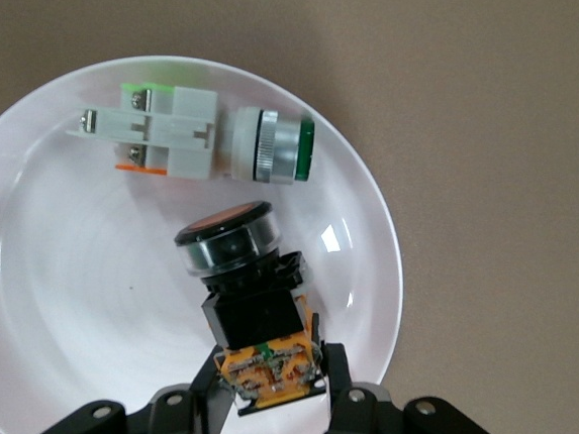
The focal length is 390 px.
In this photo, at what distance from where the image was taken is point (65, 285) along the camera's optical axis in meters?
0.172

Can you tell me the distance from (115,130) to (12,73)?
0.233 ft

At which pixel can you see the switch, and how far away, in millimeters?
(245,302), 130 millimeters

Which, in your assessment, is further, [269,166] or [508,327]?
[508,327]

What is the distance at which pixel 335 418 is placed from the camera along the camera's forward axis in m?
0.103

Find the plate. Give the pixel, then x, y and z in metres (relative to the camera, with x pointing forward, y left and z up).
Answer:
(69, 281), at (0.172, 0.096, -0.028)

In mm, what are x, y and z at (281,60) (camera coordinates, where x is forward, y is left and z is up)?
(163, 3, 65)

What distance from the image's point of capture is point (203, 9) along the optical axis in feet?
0.526

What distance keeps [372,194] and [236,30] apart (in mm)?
87

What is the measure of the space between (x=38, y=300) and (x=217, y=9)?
5.73 inches

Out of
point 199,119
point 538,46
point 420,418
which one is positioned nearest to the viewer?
point 420,418

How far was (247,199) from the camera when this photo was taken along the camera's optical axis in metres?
0.169

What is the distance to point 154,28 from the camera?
161 millimetres

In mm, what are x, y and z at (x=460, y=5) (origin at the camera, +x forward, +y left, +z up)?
(160, -71, 88)

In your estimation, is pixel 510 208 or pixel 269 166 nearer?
pixel 269 166

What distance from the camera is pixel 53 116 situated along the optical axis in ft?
0.503

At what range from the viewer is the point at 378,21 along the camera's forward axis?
16.1 cm

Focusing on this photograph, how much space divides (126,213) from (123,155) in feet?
0.131

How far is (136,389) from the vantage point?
0.585 ft
